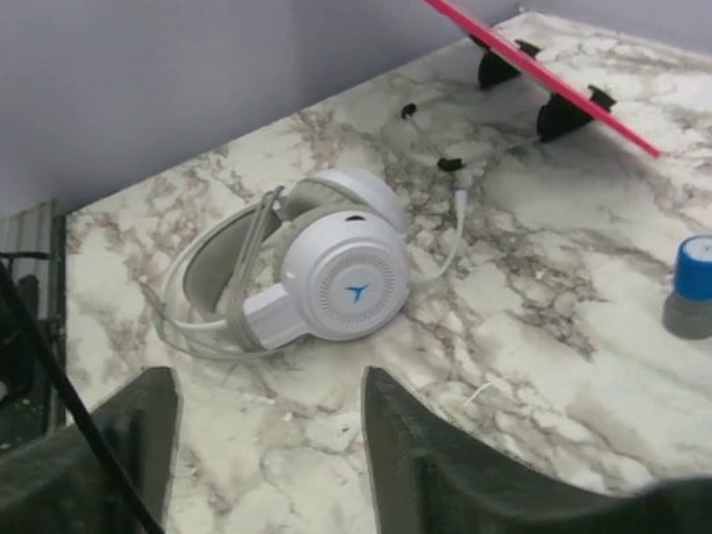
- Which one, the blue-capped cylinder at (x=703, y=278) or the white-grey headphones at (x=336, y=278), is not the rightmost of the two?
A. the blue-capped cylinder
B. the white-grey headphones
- B
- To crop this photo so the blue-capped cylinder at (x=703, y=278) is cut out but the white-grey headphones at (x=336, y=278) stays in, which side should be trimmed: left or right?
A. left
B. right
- B
